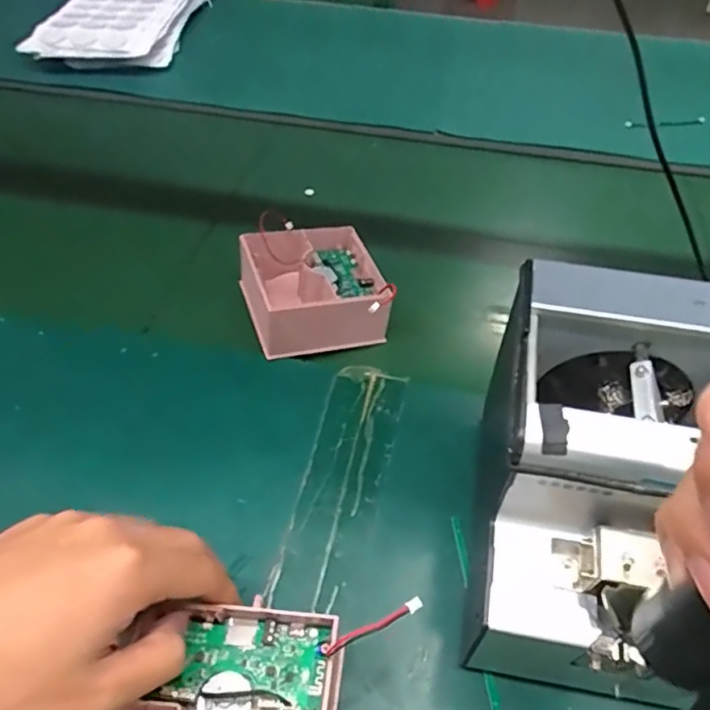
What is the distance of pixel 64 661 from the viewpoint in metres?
0.216

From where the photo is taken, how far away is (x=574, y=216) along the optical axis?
75.4 centimetres

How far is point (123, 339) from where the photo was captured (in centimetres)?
47.1

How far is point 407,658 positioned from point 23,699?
18.9cm

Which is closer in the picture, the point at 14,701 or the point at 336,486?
the point at 14,701

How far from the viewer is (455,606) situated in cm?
33.1

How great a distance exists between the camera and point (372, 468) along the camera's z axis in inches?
15.29

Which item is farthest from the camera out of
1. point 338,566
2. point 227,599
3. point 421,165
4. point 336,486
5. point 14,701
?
point 421,165

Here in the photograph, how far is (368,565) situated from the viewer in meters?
0.346

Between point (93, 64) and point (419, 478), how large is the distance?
720 mm

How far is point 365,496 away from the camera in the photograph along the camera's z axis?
0.375m

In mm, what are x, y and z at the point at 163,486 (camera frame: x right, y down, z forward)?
(-149, 104, 445)

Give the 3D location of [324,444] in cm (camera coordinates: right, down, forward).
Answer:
(-2.1, 6.4, 39.8)

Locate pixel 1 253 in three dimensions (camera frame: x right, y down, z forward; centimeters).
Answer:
(-42.8, -12.0, 72.6)

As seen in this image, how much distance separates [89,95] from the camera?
2.645 ft

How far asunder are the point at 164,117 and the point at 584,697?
887 millimetres

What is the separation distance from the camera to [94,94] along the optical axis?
803 mm

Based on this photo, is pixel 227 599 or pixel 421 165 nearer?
pixel 227 599

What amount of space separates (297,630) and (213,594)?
4.9 cm

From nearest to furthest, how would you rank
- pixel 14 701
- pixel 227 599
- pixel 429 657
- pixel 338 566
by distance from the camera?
pixel 14 701 < pixel 227 599 < pixel 429 657 < pixel 338 566

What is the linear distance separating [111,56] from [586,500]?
826 millimetres

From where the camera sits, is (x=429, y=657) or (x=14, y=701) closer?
(x=14, y=701)

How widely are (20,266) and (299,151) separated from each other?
379 mm
